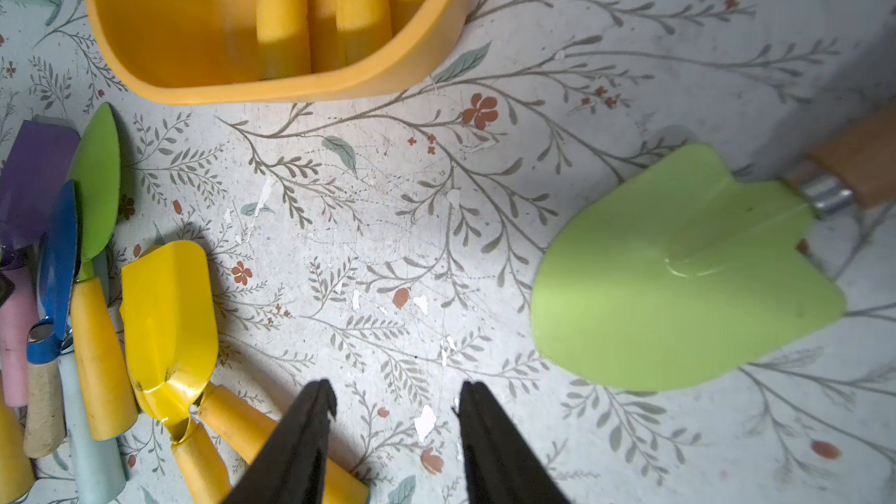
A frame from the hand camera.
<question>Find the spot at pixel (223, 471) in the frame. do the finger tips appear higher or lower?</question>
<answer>higher</answer>
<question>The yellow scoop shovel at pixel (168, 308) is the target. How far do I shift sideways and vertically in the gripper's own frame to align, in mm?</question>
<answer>left: 134, down: 52</answer>
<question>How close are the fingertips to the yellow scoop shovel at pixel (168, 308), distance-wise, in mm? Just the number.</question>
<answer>169</answer>
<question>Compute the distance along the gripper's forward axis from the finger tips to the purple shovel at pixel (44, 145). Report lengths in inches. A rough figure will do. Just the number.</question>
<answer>7</answer>
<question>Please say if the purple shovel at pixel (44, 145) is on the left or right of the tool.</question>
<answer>left</answer>
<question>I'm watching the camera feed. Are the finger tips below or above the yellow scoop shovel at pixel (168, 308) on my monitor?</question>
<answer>below</answer>
